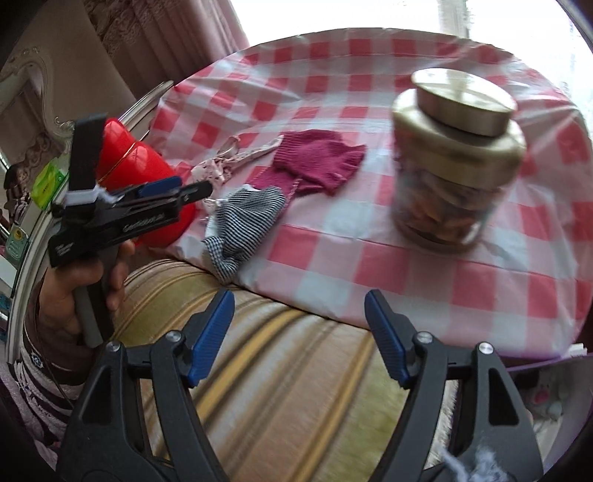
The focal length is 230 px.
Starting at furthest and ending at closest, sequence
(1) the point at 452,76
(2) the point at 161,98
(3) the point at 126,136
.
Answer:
(2) the point at 161,98 → (3) the point at 126,136 → (1) the point at 452,76

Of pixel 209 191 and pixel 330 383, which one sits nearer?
pixel 330 383

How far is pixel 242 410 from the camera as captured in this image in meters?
0.128

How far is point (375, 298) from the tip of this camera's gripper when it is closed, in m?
0.044

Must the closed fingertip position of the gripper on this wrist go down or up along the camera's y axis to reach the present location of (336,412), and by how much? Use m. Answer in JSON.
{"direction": "down", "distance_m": 0.090}

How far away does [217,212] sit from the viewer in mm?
293

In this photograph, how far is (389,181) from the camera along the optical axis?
298 millimetres

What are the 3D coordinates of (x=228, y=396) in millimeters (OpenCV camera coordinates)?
(-54, 126, 136)

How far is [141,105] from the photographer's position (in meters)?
0.437

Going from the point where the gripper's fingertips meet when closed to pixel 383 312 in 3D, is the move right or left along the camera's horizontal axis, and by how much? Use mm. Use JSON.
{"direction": "right", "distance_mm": 36}

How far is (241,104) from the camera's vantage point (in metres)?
0.502

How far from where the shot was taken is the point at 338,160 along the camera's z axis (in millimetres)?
329

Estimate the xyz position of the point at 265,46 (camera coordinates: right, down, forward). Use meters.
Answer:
(-0.102, -0.568, 0.519)

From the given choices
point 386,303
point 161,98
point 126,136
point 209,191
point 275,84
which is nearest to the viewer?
point 386,303

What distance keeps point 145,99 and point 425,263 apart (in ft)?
2.401

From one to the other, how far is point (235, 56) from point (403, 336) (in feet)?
2.617

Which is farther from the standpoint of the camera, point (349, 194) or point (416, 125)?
point (349, 194)

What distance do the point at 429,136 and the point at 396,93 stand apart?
38.1 centimetres

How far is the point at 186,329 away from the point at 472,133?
0.691 ft

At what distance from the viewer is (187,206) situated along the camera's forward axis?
0.359 m

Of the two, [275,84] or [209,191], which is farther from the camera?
[275,84]

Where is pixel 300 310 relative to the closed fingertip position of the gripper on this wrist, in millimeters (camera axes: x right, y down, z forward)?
(0, 50, 115)

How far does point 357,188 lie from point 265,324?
213 mm

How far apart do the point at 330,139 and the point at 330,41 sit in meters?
0.361

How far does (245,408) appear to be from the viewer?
0.129 meters

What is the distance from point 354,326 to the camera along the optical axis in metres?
0.217

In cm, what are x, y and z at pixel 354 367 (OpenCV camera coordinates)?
(4.4, 10.8, 15.5)
